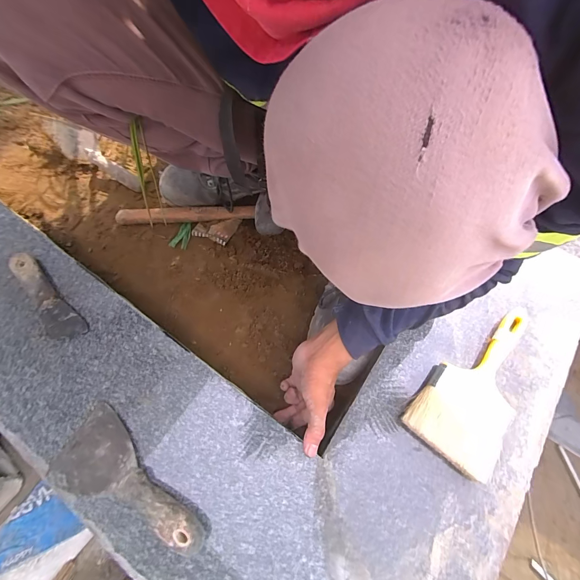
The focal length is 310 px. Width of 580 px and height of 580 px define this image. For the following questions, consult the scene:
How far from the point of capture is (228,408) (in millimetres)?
394

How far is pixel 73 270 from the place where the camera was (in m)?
0.47

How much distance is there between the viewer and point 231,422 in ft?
1.27

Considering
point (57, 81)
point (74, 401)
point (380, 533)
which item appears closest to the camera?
point (57, 81)

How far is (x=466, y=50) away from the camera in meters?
0.09

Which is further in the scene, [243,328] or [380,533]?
[243,328]

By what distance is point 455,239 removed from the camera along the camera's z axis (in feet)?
0.35

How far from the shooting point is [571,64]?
110mm

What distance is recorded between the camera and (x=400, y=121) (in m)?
0.10

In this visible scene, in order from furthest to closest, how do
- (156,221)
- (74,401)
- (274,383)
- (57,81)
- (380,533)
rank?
(156,221) → (274,383) → (74,401) → (380,533) → (57,81)

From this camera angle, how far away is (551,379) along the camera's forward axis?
40.2 cm

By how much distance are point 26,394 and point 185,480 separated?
9.63 inches

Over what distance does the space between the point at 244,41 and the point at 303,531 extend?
1.486 feet

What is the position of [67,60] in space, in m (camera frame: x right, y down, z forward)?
(-0.172, -0.178, 0.238)

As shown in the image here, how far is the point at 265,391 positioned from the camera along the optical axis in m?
0.49

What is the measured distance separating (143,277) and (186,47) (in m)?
0.40

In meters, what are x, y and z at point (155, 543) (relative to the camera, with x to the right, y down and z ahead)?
(-0.148, 0.280, 0.339)

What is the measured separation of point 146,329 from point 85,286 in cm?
12.6

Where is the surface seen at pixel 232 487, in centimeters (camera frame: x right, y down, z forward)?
(-6.7, 23.1, 35.9)

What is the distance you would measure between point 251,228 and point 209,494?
1.412 feet

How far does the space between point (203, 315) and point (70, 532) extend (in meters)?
1.31

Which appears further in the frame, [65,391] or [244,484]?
[65,391]

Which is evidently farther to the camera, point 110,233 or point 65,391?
point 110,233
